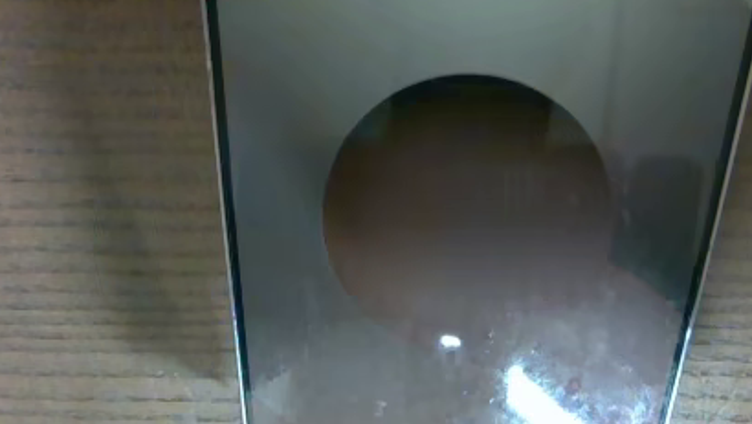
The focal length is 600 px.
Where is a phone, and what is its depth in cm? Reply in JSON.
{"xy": [479, 92], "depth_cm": 8.8}
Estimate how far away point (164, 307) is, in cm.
11.0
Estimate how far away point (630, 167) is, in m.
0.093
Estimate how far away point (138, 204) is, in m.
0.103
